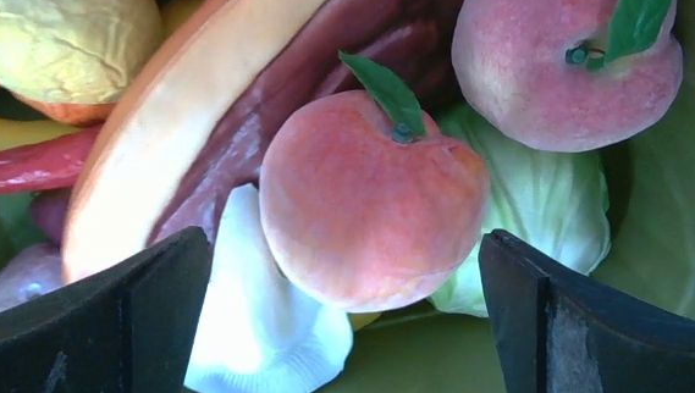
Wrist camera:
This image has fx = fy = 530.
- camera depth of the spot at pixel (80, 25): 0.179 m
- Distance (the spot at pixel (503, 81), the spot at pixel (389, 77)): 0.040 m
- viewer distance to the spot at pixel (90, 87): 0.193 m
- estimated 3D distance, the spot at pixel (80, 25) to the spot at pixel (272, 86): 0.067 m
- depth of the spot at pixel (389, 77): 0.182 m
